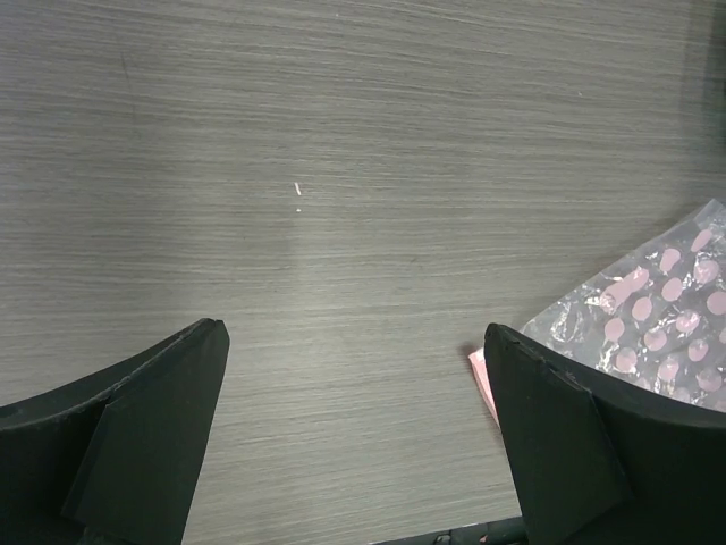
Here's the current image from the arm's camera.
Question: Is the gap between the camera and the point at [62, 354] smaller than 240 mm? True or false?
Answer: false

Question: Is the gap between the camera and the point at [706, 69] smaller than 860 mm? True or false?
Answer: true

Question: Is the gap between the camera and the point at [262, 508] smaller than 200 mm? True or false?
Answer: false

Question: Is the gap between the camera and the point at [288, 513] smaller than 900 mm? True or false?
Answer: true

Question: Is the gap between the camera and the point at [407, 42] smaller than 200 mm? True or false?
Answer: false

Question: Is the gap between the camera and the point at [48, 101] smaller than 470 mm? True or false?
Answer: true

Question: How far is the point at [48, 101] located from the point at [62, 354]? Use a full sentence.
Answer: The estimated distance from the point at [62, 354] to the point at [48, 101] is 186 mm.

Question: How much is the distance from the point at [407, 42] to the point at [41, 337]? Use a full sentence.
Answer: distance from the point at [407, 42] to the point at [41, 337] is roughly 377 mm

